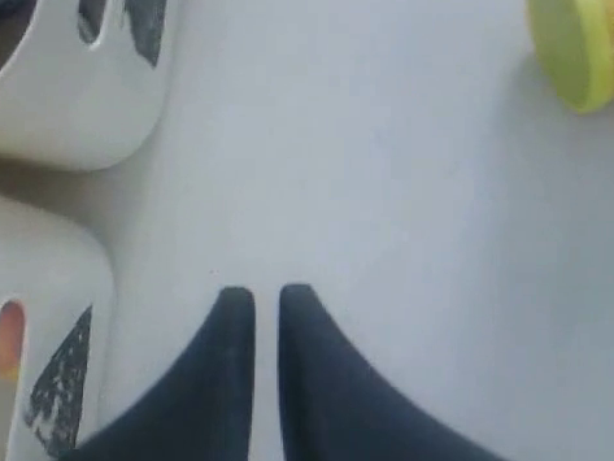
How far back from the lens is pixel (580, 33)?
Answer: About 0.258 meters.
How far back from the lens is pixel (16, 181)?
Answer: About 0.365 meters.
How far back from the lens is pixel (57, 433)?
Answer: About 0.288 meters.
How far back from the lens is pixel (387, 34)?
Answer: About 0.339 meters.
